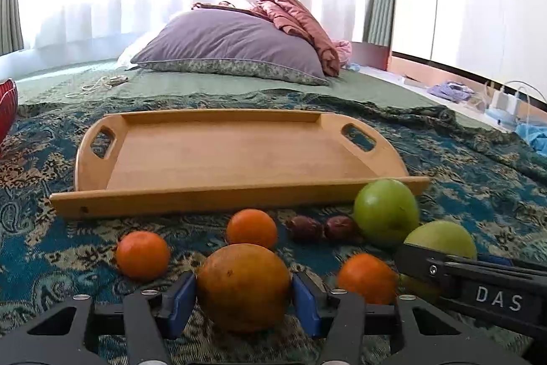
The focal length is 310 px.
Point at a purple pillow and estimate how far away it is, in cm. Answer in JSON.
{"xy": [202, 40], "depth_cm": 94.8}
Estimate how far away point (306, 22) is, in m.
1.034
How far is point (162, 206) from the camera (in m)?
0.251
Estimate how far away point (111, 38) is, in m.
1.410
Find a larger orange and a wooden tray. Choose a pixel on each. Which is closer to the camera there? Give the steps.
Larger orange: pixel (141, 254), depth ≈ 18.7 cm
Wooden tray: pixel (167, 160), depth ≈ 33.8 cm
Comparison: 18.7 < 33.8
Answer: larger orange
